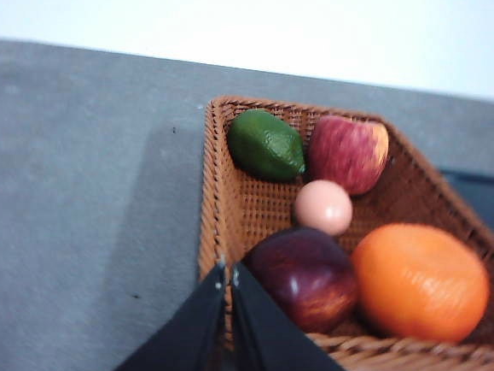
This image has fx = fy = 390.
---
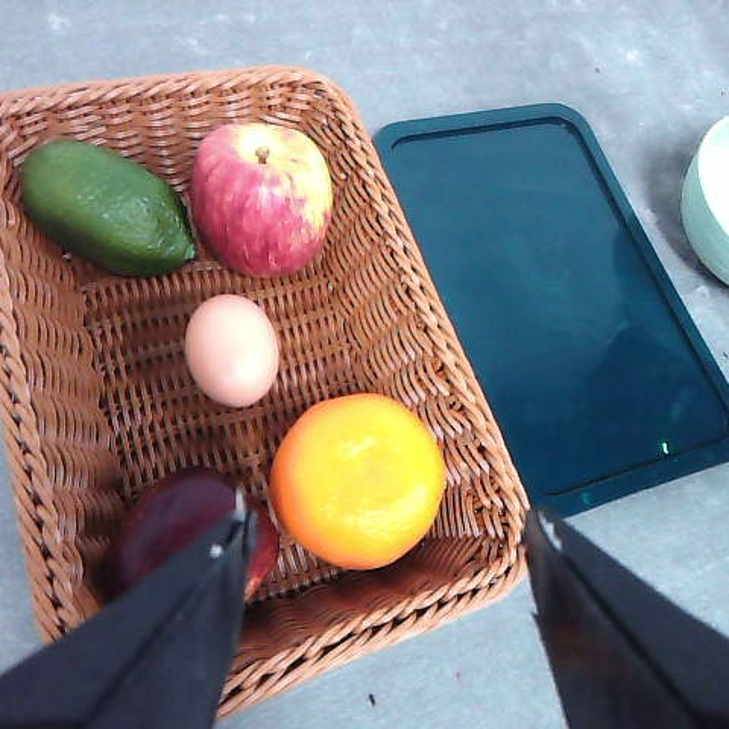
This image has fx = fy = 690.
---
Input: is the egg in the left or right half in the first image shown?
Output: right
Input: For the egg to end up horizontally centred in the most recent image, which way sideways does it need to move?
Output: right
